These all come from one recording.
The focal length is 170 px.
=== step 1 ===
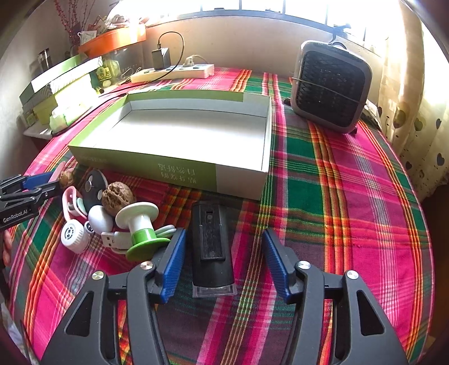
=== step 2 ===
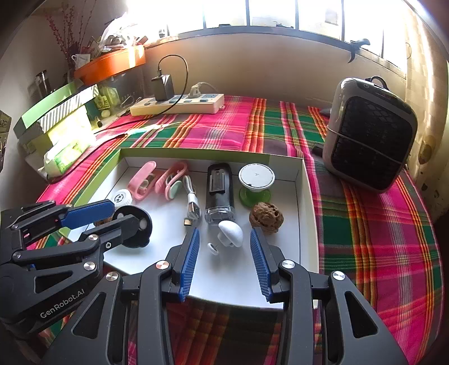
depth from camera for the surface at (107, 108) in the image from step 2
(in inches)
17.4
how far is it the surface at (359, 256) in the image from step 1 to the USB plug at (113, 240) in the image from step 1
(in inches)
8.0
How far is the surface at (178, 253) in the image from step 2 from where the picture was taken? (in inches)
3.5
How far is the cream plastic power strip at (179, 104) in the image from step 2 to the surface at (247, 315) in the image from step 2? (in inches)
15.6
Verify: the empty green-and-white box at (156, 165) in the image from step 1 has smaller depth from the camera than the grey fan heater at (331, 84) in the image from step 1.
Yes
